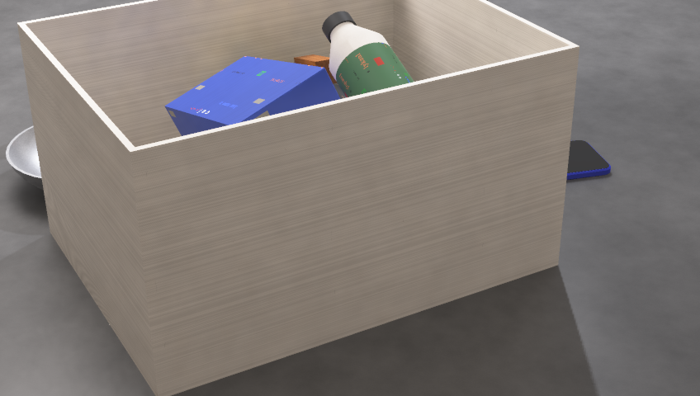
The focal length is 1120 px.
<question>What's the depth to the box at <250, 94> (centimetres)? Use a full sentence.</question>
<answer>Seen from the camera, the box at <250, 94> lies at a depth of 92.2 cm.</answer>
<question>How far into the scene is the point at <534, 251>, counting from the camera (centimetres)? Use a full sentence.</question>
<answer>The scene depth at the point at <534, 251> is 103.7 cm.</answer>
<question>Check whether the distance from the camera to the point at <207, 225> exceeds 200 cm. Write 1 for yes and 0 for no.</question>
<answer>0</answer>
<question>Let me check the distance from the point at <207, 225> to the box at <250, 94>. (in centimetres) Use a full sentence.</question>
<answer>A straight line from the point at <207, 225> to the box at <250, 94> would be 13.4 cm long.</answer>
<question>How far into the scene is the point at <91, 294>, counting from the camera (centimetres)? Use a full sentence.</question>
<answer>Relative to the camera, the point at <91, 294> sits at a depth of 102.0 cm.</answer>
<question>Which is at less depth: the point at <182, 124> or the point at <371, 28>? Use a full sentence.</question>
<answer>Between the point at <182, 124> and the point at <371, 28>, the lens is nearest to the point at <182, 124>.</answer>
